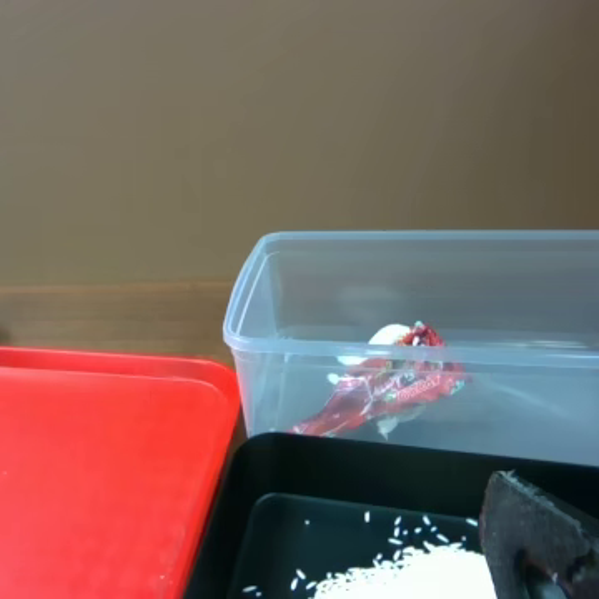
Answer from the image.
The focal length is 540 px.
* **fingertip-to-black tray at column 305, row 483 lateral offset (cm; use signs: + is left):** -5.0
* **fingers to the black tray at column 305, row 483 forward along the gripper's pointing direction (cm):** 18.0
